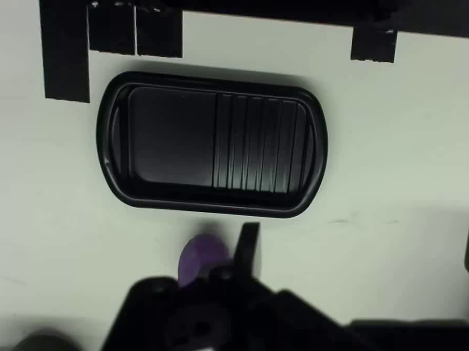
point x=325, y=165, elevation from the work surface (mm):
16
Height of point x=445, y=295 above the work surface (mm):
0
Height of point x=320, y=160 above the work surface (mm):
19
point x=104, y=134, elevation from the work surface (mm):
24
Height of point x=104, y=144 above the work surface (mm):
25
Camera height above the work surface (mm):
455
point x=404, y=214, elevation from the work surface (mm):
0
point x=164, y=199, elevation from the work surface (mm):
19
